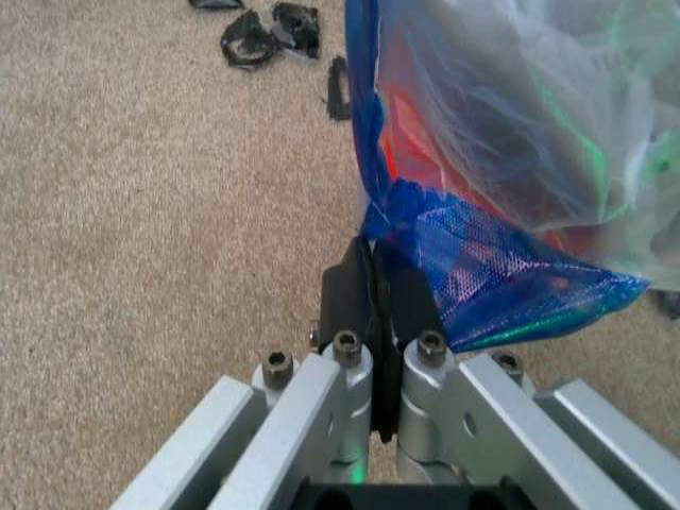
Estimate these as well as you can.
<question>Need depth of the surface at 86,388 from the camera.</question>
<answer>The distance from the camera to the surface at 86,388 is 26.6 centimetres.</answer>
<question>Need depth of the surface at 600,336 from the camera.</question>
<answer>The distance from the camera to the surface at 600,336 is 31.7 centimetres.</answer>
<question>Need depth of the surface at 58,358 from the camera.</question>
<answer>The distance from the camera to the surface at 58,358 is 27.0 centimetres.</answer>
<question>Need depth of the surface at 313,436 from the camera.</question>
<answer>The distance from the camera to the surface at 313,436 is 6.9 centimetres.</answer>
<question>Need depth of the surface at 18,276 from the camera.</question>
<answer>The distance from the camera to the surface at 18,276 is 28.6 centimetres.</answer>
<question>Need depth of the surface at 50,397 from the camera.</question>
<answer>The distance from the camera to the surface at 50,397 is 26.1 centimetres.</answer>
